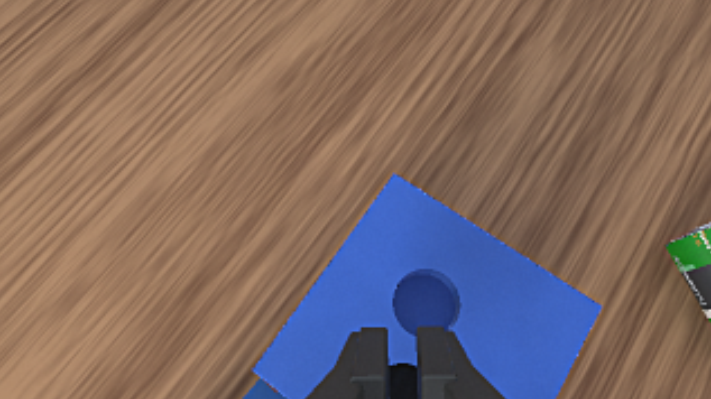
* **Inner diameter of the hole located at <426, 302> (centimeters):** 2
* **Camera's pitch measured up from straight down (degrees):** 17
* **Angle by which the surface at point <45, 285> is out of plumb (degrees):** 90
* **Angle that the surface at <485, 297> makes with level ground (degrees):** 0
